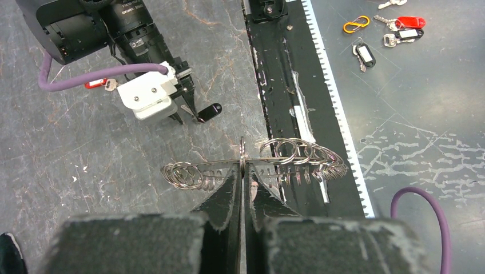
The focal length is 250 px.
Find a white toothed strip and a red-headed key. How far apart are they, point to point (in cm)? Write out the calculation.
White toothed strip: pixel (330, 84), depth ≈ 42.8 cm
Red-headed key: pixel (411, 22), depth ≈ 43.7 cm
Difference in the image plane ≈ 18.7 cm
Depth difference = 43.7 − 42.8 = 0.9 cm
Total distance = √(difference in the image plane² + depth difference²) = √(18.7² + 0.9²) = 18.7 cm
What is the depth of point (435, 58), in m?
0.420
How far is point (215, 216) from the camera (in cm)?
7.5
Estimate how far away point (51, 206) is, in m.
0.423
